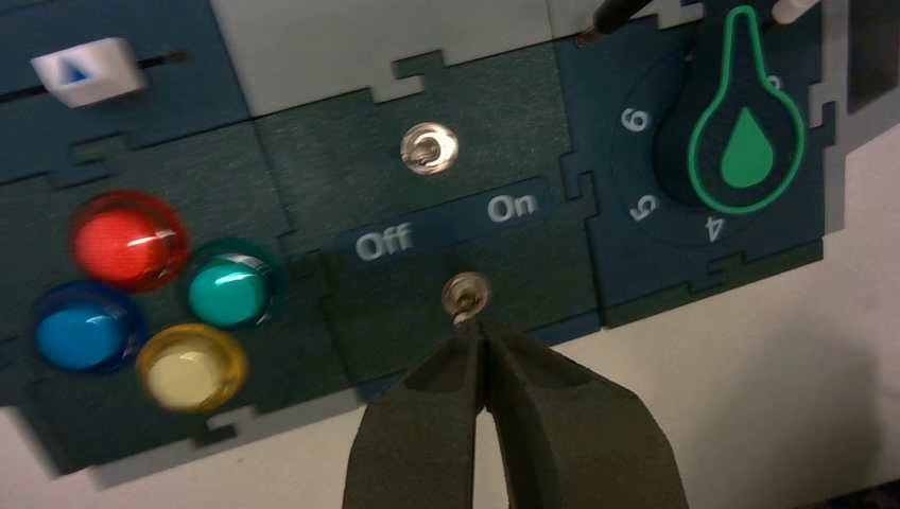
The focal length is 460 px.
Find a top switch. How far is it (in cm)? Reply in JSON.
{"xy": [429, 148], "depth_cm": 14.9}
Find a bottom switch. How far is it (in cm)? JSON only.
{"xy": [464, 297], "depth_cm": 16.5}
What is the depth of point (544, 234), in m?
0.163
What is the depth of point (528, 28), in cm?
14.3
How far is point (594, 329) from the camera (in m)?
0.176
